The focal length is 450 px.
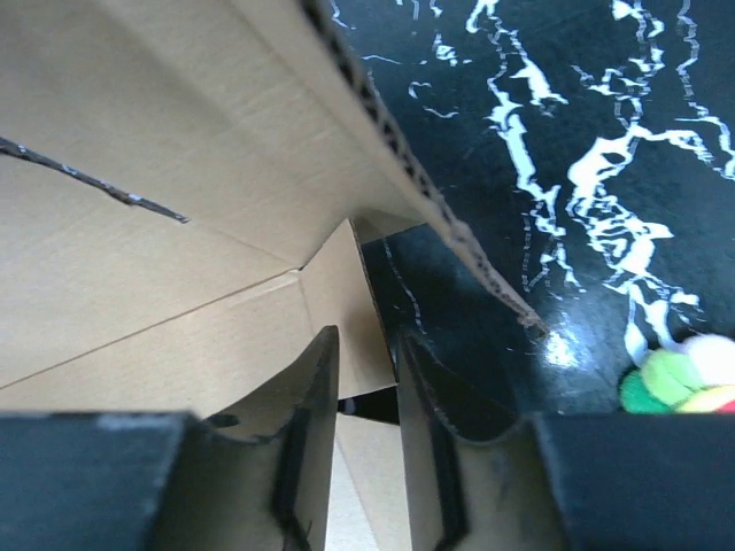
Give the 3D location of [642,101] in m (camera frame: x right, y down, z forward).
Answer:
(0.097, -0.064, 0.160)

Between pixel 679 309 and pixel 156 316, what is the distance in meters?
0.216

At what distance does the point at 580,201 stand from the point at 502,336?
59mm

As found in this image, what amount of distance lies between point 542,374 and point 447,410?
109mm

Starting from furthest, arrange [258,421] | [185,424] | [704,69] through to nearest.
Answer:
[704,69], [258,421], [185,424]

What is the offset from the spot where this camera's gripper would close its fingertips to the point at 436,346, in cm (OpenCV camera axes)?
(2.9, 0.8, 3.8)

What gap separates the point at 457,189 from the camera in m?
0.181

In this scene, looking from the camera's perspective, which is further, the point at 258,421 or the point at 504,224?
the point at 504,224

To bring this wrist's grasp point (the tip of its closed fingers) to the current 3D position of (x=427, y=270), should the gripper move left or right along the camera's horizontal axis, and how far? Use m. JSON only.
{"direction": "right", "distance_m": 0.025}

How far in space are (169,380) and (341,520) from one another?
105 mm

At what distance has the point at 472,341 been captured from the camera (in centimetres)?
18.3

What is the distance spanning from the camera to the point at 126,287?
0.174 metres

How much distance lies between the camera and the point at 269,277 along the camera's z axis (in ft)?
0.658

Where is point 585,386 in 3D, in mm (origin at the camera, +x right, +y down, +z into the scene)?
(81, 40, 171)

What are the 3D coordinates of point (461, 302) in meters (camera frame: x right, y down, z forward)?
(0.036, 0.009, 0.183)

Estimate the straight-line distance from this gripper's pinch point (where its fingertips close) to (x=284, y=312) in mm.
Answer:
65

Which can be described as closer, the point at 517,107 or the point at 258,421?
the point at 258,421

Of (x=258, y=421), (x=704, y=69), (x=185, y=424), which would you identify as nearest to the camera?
(x=185, y=424)

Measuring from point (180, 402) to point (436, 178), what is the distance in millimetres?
160

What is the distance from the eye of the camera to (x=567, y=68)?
166 mm

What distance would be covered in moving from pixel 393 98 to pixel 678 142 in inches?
4.23

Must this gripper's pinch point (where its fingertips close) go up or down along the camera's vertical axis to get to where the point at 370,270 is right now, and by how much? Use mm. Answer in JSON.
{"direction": "up", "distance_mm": 24}

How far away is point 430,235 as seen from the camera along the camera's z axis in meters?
0.186

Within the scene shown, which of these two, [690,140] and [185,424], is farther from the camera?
[690,140]

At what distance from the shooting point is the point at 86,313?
0.615 ft

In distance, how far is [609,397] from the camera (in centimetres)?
16.8

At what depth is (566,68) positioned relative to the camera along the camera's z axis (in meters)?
0.166
